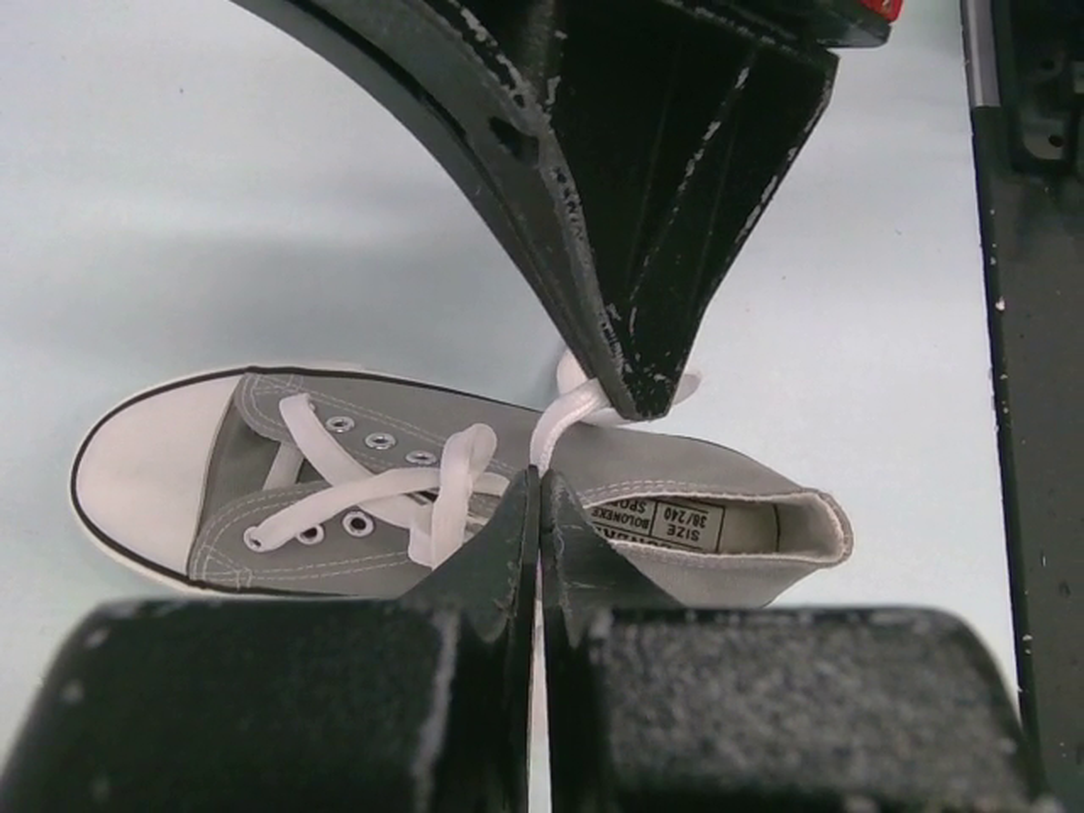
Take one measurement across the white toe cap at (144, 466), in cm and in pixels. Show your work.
True size ≈ 5.5 cm
Edges: (122, 547), (166, 389)
Size in the image = sqrt((166 - 122)^2 + (547 - 389)^2) = 164 px
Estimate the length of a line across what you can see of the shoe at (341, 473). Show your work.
True size ≈ 23.4 cm
Edges: (73, 468), (793, 483)
Size in the image = sqrt((793 - 73)^2 + (483 - 468)^2) = 720 px
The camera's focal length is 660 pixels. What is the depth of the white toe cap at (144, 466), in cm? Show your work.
Depth = focal length * true size / size in the image = 660 * 5.5 / 164 = 22.1 cm
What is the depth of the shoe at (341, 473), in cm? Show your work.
Depth = focal length * true size / size in the image = 660 * 23.4 / 720 = 21.4 cm
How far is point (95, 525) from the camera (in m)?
0.218
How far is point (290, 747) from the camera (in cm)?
3.0
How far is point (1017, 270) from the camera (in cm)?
28.1
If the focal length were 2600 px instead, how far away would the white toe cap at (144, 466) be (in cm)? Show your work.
Depth = focal length * true size / size in the image = 2600 * 5.5 / 164 = 87.2 cm
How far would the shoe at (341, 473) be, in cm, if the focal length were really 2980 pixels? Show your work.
Depth = focal length * true size / size in the image = 2980 * 23.4 / 720 = 96.8 cm
